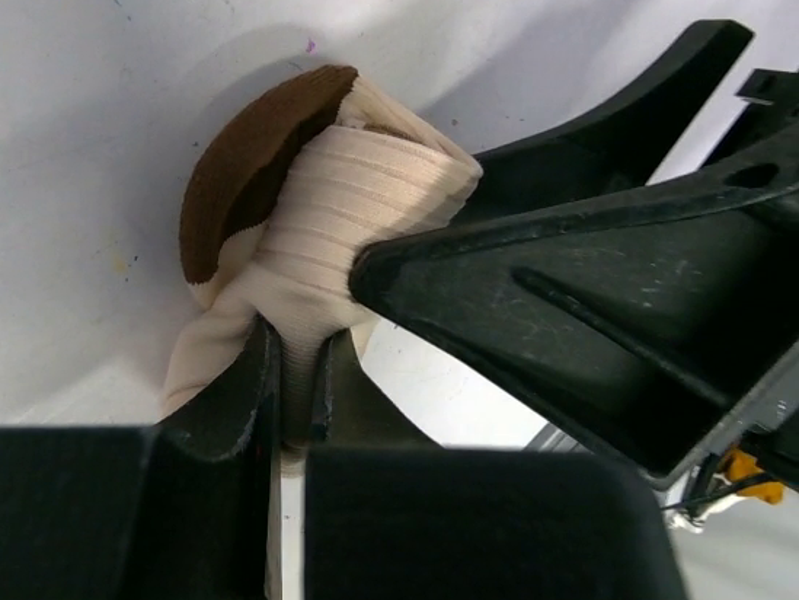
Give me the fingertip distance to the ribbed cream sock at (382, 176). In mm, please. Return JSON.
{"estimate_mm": 45}
